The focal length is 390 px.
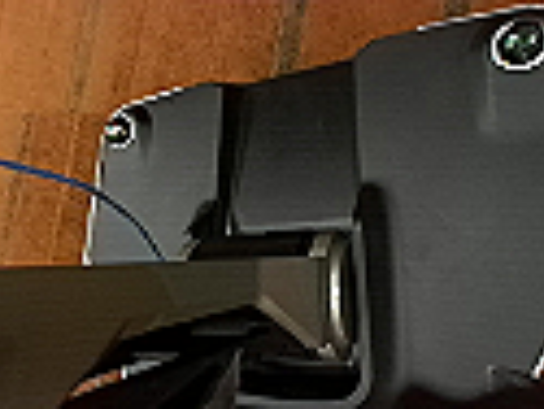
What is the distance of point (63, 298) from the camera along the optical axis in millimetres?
153

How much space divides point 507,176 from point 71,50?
111.0 centimetres

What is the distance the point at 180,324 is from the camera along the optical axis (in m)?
0.256

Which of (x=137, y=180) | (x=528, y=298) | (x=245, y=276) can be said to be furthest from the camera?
(x=137, y=180)

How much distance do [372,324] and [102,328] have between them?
25.7 centimetres

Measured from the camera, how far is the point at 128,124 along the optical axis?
1.966 ft

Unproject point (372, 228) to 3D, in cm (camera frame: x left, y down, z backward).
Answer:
(-10.0, 2.4, -38.6)

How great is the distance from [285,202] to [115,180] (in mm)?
274

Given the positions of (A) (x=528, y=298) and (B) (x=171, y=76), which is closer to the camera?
(A) (x=528, y=298)

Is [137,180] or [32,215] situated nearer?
[137,180]

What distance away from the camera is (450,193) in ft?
1.247

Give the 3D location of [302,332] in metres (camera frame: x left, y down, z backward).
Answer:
(-0.023, 0.097, -0.295)

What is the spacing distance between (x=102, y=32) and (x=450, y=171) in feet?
3.230

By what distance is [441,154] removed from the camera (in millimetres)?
392

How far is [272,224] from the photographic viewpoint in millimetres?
490

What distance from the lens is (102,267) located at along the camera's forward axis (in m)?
0.171

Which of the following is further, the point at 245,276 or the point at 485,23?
the point at 485,23

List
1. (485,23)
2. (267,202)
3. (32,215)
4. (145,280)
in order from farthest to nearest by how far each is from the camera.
(32,215) → (267,202) → (485,23) → (145,280)

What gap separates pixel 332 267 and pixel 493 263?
157 mm

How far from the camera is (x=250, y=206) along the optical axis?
0.515 m

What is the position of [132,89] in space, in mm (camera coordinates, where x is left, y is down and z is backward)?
(333, -278, -976)

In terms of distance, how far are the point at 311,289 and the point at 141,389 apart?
0.220 meters

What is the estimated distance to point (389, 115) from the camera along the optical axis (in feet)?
1.390
